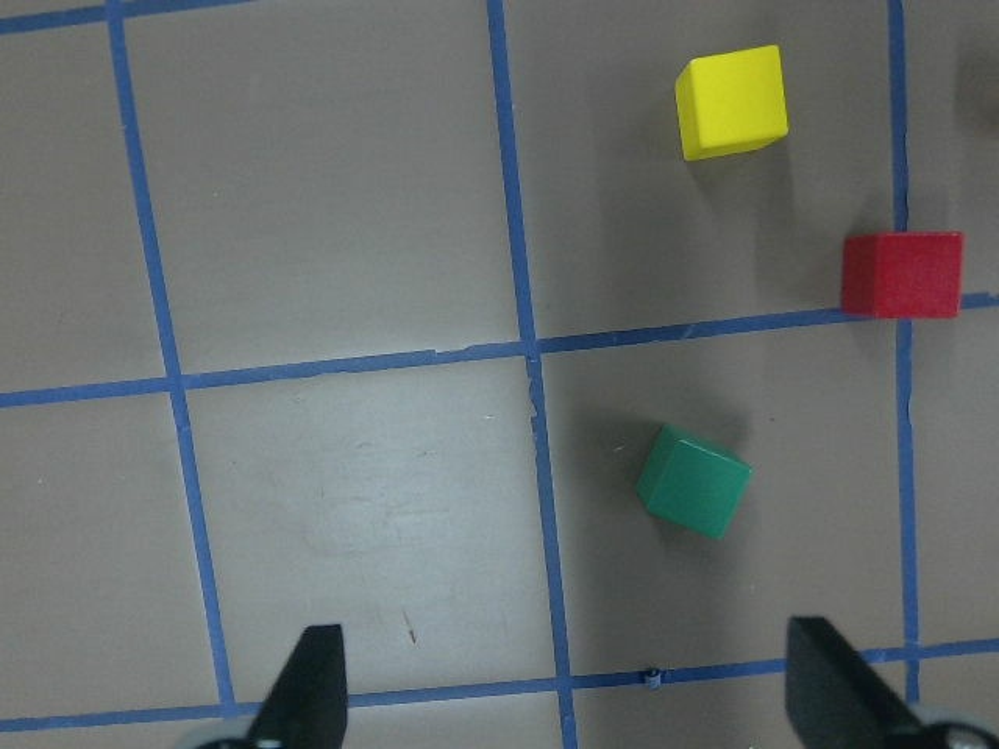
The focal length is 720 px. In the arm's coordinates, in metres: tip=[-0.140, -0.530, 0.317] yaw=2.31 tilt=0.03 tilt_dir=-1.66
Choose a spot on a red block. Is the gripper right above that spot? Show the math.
Red block: at (899, 273)
Spot straight below the gripper: (537, 420)
Error right in the picture: about 0.209 m
Error up in the picture: about 0.090 m
Picture right, in the arm's axes = (cos(yaw), sin(yaw)) = (cos(2.31), sin(2.31)) = (-0.674, 0.739)
Picture up, in the arm's axes = (-sin(yaw), cos(yaw)) = (-0.739, -0.674)
Move = error right * picture right + error up * picture up = 0.209 * (-0.674, 0.739) + 0.090 * (-0.739, -0.674) = (-0.207, 0.094) m
New position = tip + move = (-0.140, -0.530) + (-0.207, 0.094) = (-0.347, -0.436) m
Distance to move = sqrt((-0.207)^2 + 0.094^2) = 0.227 m
Lined up (within 0.02 m)? 0.227 >= 0.02, so no
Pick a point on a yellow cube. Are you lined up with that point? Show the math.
Yellow cube: at (729, 94)
Spot straight below the gripper: (537, 420)
Error right in the picture: about 0.110 m
Error up in the picture: about 0.191 m
Picture right, in the arm's axes = (cos(yaw), sin(yaw)) = (cos(2.31), sin(2.31)) = (-0.674, 0.739)
Picture up, in the arm's axes = (-sin(yaw), cos(yaw)) = (-0.739, -0.674)
Move = error right * picture right + error up * picture up = 0.110 * (-0.674, 0.739) + 0.191 * (-0.739, -0.674) = (-0.215, -0.047) m
New position = tip + move = (-0.140, -0.530) + (-0.215, -0.047) = (-0.355, -0.577) m
Distance to move = sqrt((-0.215)^2 + (-0.047)^2) = 0.220 m
Lined up (within 0.02 m)? 0.220 >= 0.02, so no
